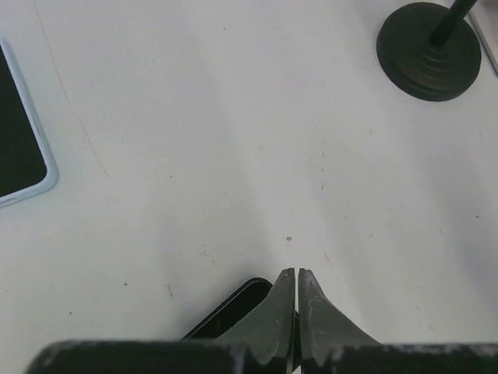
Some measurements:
Measured against the claw, the phone at column 28, row 165 lies left.
The along-axis distance from the fingertips to the phone at column 28, row 165 works out to 5.3 inches.
